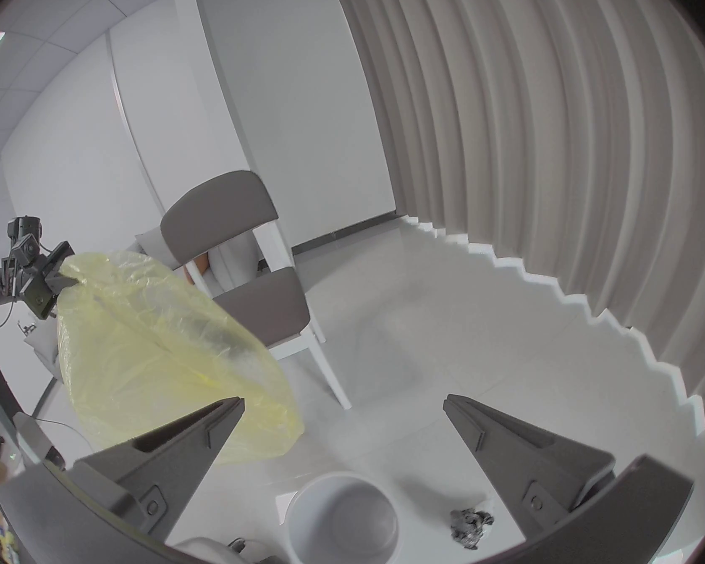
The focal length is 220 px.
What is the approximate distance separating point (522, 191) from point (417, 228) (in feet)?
3.331

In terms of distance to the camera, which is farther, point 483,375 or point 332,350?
point 332,350

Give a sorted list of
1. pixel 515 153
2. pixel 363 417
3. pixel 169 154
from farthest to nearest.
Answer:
pixel 169 154
pixel 515 153
pixel 363 417

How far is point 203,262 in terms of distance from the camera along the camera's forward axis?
1074 mm

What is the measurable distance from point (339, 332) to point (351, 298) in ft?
0.865

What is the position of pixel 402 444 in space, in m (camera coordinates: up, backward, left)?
(-0.488, -0.551, -0.156)

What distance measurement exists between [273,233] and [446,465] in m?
0.906

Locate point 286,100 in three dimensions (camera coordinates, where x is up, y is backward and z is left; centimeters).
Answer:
(149.5, -143.3, 52.2)

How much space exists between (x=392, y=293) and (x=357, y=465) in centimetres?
83.8

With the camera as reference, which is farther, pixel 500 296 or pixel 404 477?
pixel 500 296

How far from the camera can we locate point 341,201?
193.5 cm

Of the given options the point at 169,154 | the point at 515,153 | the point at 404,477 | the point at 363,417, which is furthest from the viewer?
the point at 169,154

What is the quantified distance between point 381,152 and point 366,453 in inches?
85.08

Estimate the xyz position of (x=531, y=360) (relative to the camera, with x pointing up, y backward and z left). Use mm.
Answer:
(-277, -636, -659)

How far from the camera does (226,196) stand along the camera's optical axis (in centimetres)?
60.1

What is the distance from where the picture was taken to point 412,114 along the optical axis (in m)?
1.315

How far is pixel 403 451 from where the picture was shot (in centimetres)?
53.4

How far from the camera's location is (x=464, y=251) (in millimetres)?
1364

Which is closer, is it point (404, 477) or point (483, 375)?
point (404, 477)

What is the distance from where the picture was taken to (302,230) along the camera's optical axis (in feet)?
6.359

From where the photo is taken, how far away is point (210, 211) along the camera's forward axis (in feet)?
1.958

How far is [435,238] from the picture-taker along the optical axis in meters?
1.612

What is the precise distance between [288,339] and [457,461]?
581 millimetres
